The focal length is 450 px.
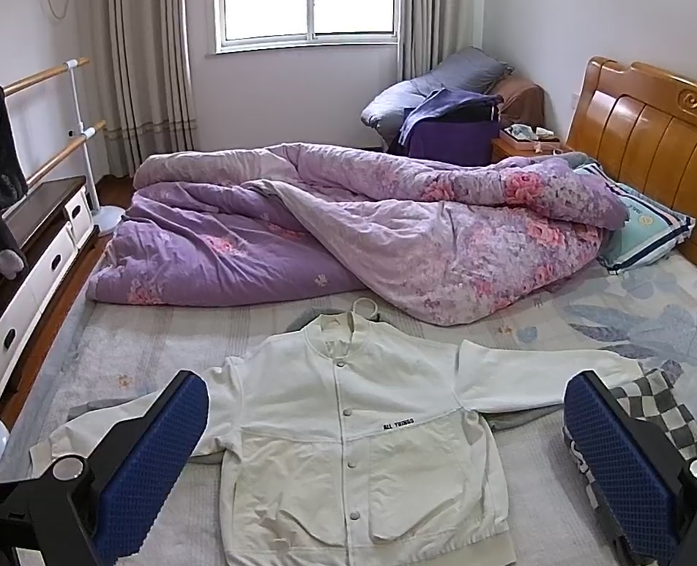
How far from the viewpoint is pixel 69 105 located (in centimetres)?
252.3

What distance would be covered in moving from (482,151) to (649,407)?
2.05 metres

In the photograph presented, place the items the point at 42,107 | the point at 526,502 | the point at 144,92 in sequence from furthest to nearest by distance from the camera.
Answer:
the point at 144,92 → the point at 42,107 → the point at 526,502

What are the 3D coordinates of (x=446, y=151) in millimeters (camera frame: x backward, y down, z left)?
(-2485, -767, -566)

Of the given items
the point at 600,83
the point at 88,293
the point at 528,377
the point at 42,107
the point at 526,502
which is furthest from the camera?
the point at 42,107

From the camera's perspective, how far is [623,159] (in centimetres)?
163.2

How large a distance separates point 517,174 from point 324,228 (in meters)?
0.62

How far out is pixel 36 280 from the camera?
70.39 inches

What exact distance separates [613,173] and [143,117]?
3.27m

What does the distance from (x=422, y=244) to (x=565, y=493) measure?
0.76 metres

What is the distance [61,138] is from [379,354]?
2776 millimetres

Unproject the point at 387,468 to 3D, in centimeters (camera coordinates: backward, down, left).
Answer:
(-78.5, 34.9, -6.7)

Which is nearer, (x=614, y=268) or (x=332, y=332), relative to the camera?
(x=332, y=332)

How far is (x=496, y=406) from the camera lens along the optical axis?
884mm

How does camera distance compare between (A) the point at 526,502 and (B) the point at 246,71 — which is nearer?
(A) the point at 526,502

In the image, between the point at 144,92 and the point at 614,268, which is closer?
the point at 614,268

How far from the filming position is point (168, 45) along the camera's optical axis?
2.82m

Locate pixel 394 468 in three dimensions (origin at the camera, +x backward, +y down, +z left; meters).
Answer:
(-0.787, 0.349, -0.080)

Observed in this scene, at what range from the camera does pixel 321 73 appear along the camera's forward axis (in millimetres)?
3217

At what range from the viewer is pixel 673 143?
1.34 metres

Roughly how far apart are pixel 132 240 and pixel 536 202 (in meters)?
1.26

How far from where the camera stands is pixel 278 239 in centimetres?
134.3

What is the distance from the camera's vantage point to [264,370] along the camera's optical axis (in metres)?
1.00
